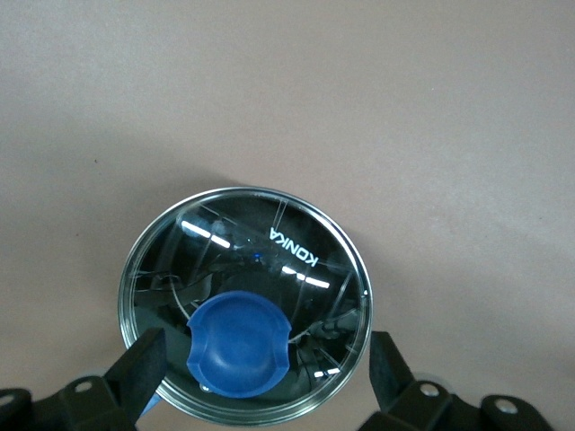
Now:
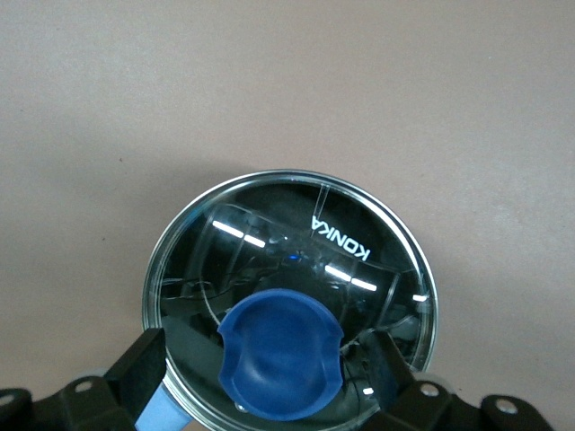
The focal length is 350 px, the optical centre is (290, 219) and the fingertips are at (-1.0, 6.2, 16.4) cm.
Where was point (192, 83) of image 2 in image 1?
[166, 94]
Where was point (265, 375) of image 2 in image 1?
[226, 361]
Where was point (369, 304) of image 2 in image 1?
[317, 302]
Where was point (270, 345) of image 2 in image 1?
[231, 336]
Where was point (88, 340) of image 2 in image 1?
[60, 328]
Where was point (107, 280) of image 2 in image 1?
[80, 273]
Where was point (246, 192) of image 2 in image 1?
[215, 204]
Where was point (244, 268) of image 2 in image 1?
[211, 263]
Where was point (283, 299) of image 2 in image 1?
[243, 300]
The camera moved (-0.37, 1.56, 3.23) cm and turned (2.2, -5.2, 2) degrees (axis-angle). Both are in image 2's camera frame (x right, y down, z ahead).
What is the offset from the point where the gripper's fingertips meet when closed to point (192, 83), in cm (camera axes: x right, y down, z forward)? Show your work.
Match in image 1: (166, 94)
Lens distortion: small
Without the rotation = (166, 94) rotated by (-2.2, 5.2, -2) degrees = (198, 116)
Disparity in y = 116 - 83 = 33 px
Pixels from centre = 116 - 219 = -103 px
Depth = (focal length * move down - pixels from centre * move ahead) / disparity = (350 * 1.56 - (-103) * 3.23) / 33 = (546 - (-332.69)) / 33 = 878.69 / 33 = 26.6 cm
Right of the camera = (x - centre x) * depth / focal length = (192 - 290) * 26.6 / 350 = -7.4 cm
Down from the camera = (y - centre y) * depth / focal length = (83 - 219) * 26.6 / 350 = -10.3 cm
Offset = (right, down, depth) - fingertips = (-7.4, -10.3, 26.6) - (-1.0, 6.2, 16.4) = (-6.4, -16.5, 10.2) cm
Is that point where the fingertips would close? no
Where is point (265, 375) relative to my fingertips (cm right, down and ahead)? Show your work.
Match in image 1: (226, 361)
Lens distortion: small
Without the rotation = (226, 361) rotated by (-2.2, 5.2, -2) degrees = (263, 377)
Disparity in x = 263 - 265 = -2 px, too small to triangulate
Depth: about 15.9 cm
Right of the camera = (x - centre x) * depth / focal length = (265 - 290) * 15.9 / 350 = -1.1 cm
Down from the camera = (y - centre y) * depth / focal length = (375 - 219) * 15.9 / 350 = 7.1 cm
Offset = (right, down, depth) - fingertips = (-1.1, 7.1, 15.9) - (-1.0, 6.2, 16.4) = (-0.1, 0.9, -0.5) cm
Is that point where the fingertips would close? yes
